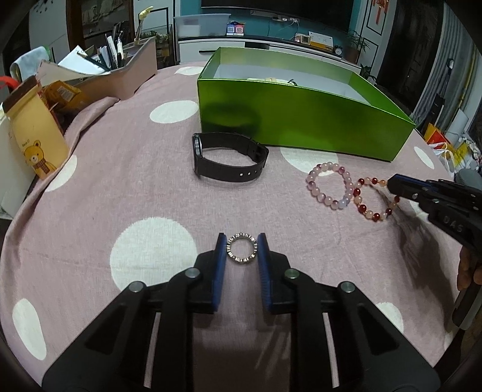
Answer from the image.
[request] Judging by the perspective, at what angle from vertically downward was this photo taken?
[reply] 36°
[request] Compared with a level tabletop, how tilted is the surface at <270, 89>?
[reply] 89°
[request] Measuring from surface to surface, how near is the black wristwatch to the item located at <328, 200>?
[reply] 42 mm
